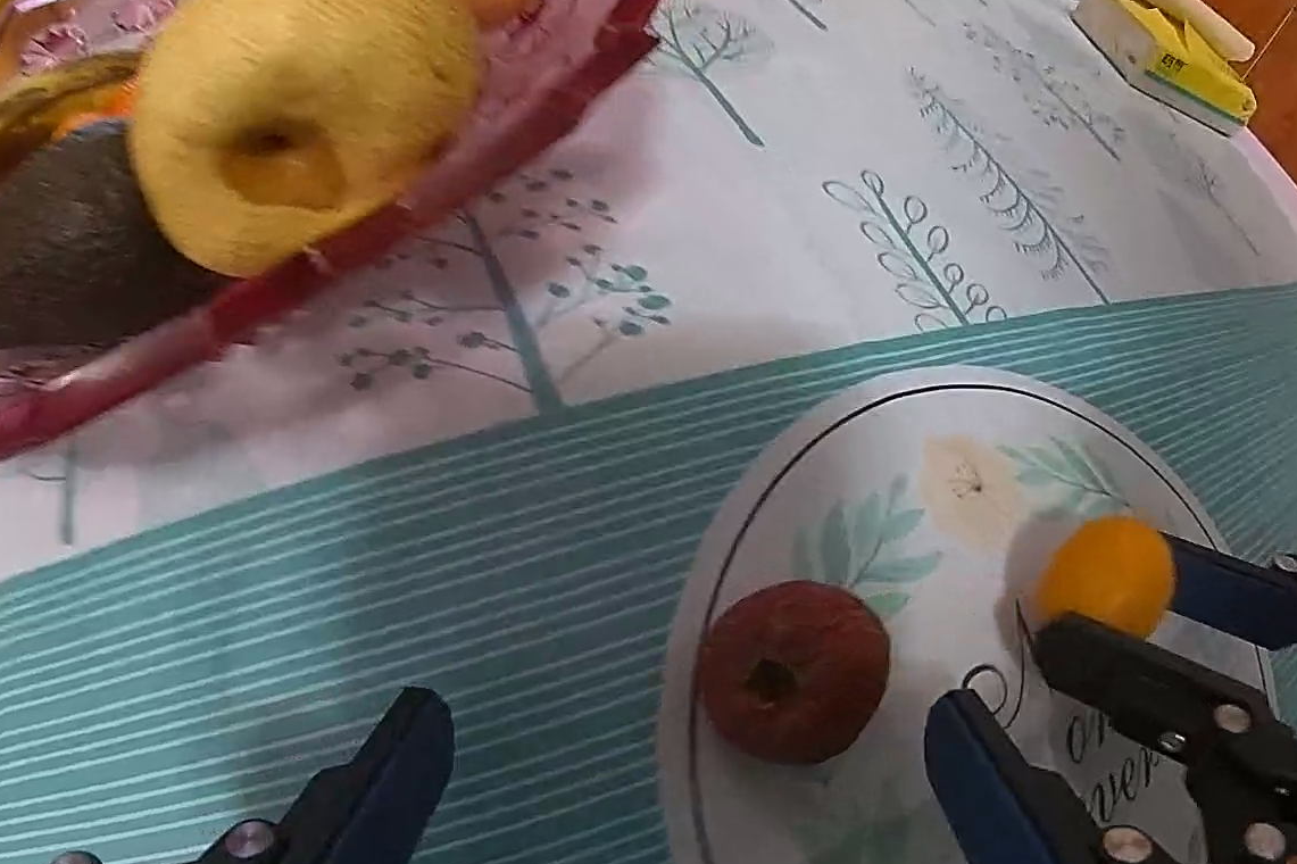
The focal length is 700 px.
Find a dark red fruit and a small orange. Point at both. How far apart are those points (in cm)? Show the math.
Dark red fruit: pixel (795, 664), depth ≈ 11.6 cm
Small orange: pixel (1111, 571), depth ≈ 13.0 cm
Difference in the image plane ≈ 7.4 cm
Depth difference = 13.0 - 11.6 = 1.4 cm
Straight-line distance = sqrt(difference in the image plane^2 + depth difference^2) = sqrt(7.4^2 + 1.4^2) = 7.5 cm
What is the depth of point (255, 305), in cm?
7.7
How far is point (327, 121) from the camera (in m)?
0.091
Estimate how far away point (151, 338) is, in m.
0.073
